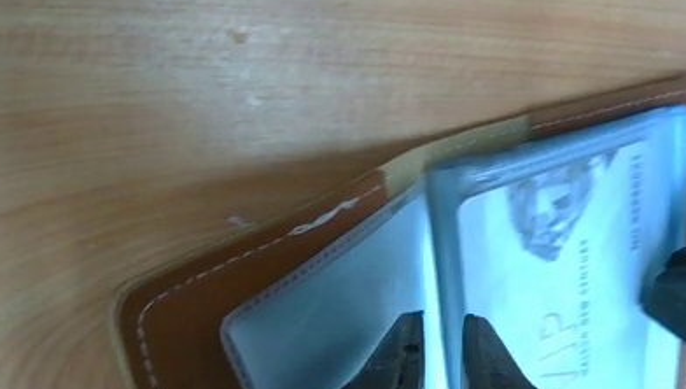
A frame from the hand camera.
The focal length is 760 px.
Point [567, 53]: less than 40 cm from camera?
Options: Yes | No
Yes
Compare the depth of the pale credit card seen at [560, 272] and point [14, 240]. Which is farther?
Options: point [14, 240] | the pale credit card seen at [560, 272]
the pale credit card seen at [560, 272]
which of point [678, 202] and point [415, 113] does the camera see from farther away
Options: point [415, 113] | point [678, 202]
point [678, 202]
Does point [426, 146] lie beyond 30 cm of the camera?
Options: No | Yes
No
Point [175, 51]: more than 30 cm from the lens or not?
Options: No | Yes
No
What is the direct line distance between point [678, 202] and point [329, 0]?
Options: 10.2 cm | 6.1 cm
10.2 cm
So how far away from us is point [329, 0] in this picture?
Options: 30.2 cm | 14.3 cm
14.3 cm
